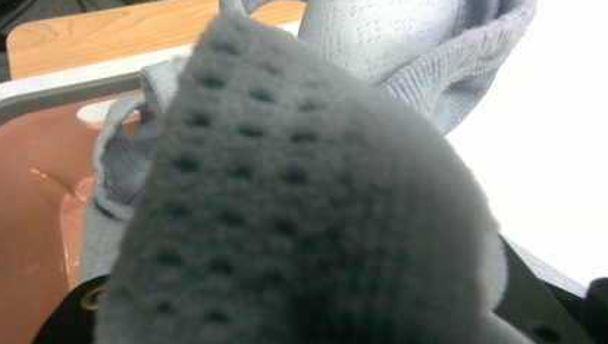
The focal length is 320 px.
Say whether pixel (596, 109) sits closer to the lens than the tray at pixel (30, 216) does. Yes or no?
no
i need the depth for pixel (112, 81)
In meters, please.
0.189
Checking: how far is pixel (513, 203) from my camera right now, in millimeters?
290
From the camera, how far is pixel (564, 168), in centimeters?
31.4
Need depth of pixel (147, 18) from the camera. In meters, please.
0.357
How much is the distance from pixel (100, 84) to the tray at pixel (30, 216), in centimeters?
9.7
